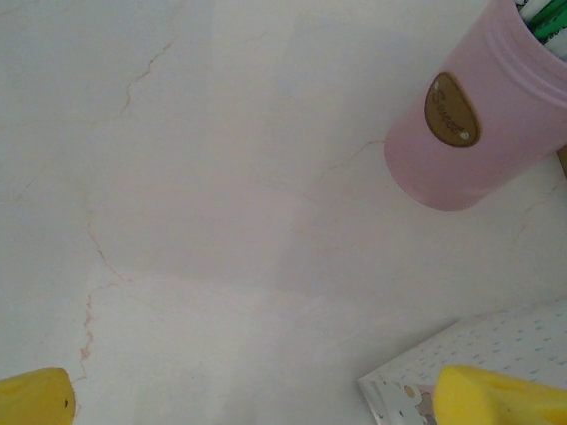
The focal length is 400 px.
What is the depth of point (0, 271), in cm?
27.6
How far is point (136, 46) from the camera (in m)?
0.364
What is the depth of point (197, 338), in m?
0.279
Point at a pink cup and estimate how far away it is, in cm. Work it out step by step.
Position in the image: (490, 115)
Endpoints: (435, 77), (540, 159)
Apparent size = √((540 - 435)² + (159 - 77)²) = 133 px
Actual size ≈ 9.1 cm
Distance from the camera = focal length · actual size / apparent size = 400 · 9.1 / 133 = 27.4 cm
